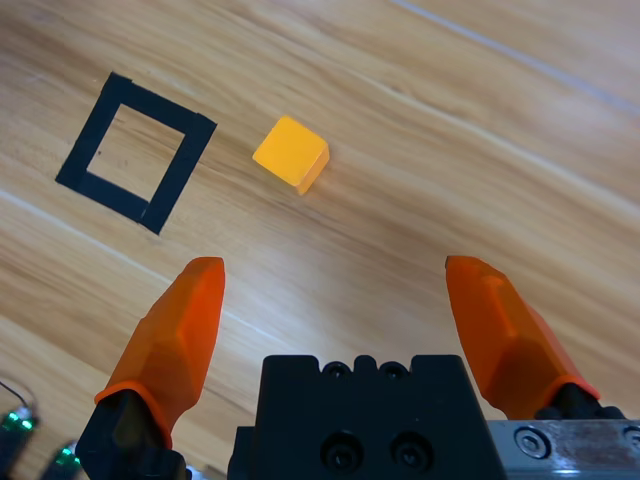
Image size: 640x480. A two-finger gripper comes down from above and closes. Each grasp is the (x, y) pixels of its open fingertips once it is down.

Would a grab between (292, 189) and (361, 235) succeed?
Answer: No

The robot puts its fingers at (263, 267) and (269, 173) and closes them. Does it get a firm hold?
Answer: No

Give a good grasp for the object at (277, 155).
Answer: [[290, 209], [300, 116]]

